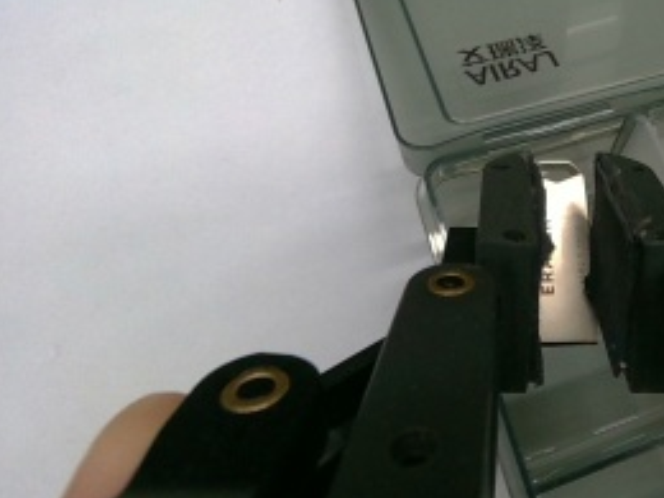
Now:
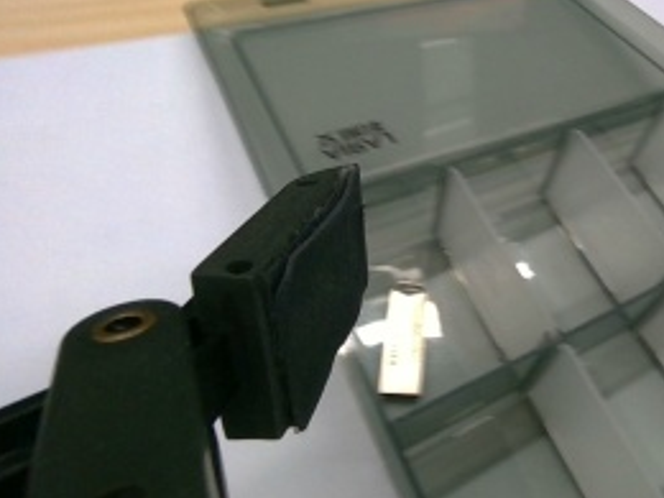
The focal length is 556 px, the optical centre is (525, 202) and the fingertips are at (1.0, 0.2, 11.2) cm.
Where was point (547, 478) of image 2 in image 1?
out of view
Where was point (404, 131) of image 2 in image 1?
[564, 46]
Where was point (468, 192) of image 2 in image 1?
[659, 148]
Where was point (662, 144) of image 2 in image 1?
out of view
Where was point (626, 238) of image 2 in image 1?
out of view
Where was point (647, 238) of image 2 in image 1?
out of view
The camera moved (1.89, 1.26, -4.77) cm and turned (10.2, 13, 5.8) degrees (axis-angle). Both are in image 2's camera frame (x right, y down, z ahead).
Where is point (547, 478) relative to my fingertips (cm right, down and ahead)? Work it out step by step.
In image 1: out of view, so can't triangulate
Estimated depth: about 16.5 cm
Right of the camera = (x - centre x) * depth / focal length = (547 - 525) * 16.5 / 556 = 0.7 cm
Down from the camera = (y - centre y) * depth / focal length = (478 - 202) * 16.5 / 556 = 8.2 cm
From the fingertips = (right, down, depth) - fingertips = (0.7, 8.2, 16.5) - (1.0, 0.2, 11.2) = (-0.3, 8.0, 5.3) cm
Is that point where the fingertips would close? no
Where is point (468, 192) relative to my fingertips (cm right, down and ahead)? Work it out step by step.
In image 1: (659, 148)
Lens distortion: small
Without the rotation = (659, 148) rotated by (-10.2, -13, -5.8) degrees = (529, 241)
Shift in x = 529 - 468 = 61 px
Pixels from centre = 529 - 525 = 4 px
Depth = (focal length * move right - pixels from centre * move ahead) / shift = (556 * 1.89 - 4 * (-4.77)) / 61 = (1050.84 - (-19.08)) / 61 = 1069.92 / 61 = 17.5 cm
Right of the camera = (x - centre x) * depth / focal length = (468 - 525) * 17.5 / 556 = -1.8 cm
Down from the camera = (y - centre y) * depth / focal length = (192 - 202) * 17.5 / 556 = -0.3 cm
From the fingertips = (right, down, depth) - fingertips = (-1.8, -0.3, 17.5) - (1.0, 0.2, 11.2) = (-2.8, -0.5, 6.3) cm
Is that point where the fingertips would close? no
